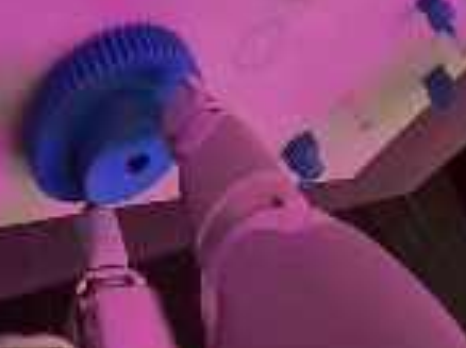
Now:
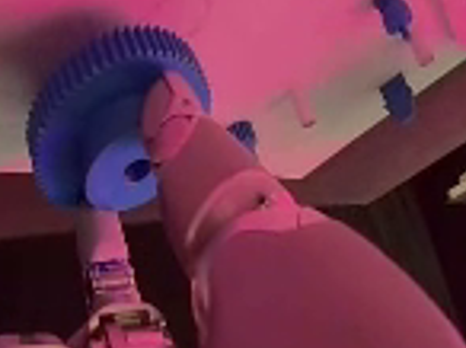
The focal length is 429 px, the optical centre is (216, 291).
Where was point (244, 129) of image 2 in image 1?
[307, 138]
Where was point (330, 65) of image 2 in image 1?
[381, 68]
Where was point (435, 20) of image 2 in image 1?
out of view
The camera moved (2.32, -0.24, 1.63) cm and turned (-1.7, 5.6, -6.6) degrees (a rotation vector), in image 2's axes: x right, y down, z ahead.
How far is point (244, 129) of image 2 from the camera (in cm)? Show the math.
Same point in image 1: (307, 138)
Lens distortion: too large to triangulate
Depth ~ 22.4 cm
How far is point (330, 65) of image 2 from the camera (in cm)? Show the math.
Same point in image 1: (381, 68)
Lens distortion: too large to triangulate
Depth ~ 21.2 cm
